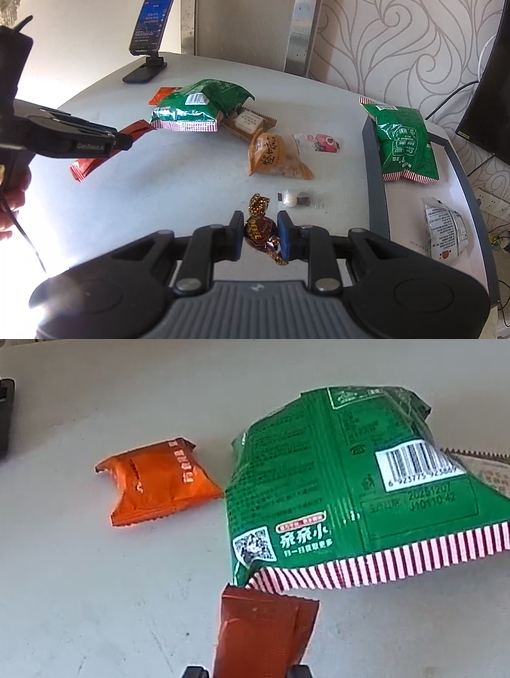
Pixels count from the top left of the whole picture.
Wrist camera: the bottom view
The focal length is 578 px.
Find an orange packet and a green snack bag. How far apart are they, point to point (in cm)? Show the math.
Orange packet: pixel (157, 479), depth: about 27.0 cm
Green snack bag: pixel (358, 479), depth: about 20.7 cm
Difference in the image plane: about 8.3 cm
Depth difference = 27.0 - 20.7 = 6.3 cm
Total distance = sqrt(difference in the image plane^2 + depth difference^2) = sqrt(8.3^2 + 6.3^2) = 10.4 cm
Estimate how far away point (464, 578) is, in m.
0.247
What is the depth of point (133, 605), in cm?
23.8
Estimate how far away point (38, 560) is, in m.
0.259
